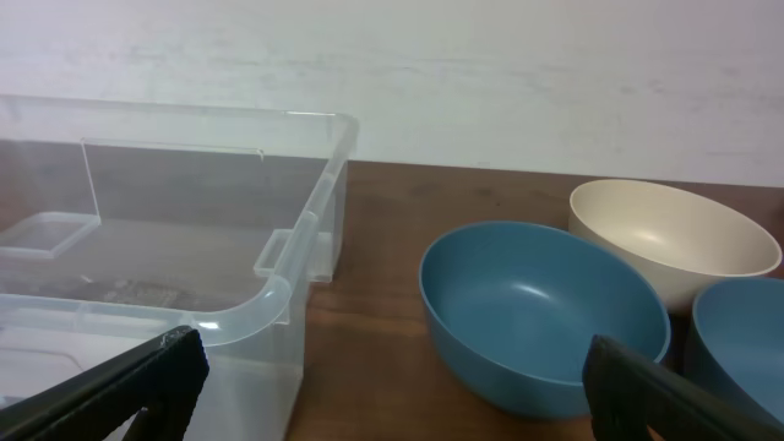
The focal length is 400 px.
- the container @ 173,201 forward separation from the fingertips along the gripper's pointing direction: 324 millimetres
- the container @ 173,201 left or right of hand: Left
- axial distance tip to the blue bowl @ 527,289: 226 millimetres
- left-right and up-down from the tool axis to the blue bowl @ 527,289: Right by 123 millimetres, down by 134 millimetres
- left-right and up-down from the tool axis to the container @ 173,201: Left by 235 millimetres, down by 89 millimetres
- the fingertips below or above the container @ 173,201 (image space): Below
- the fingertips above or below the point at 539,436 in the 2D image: Above
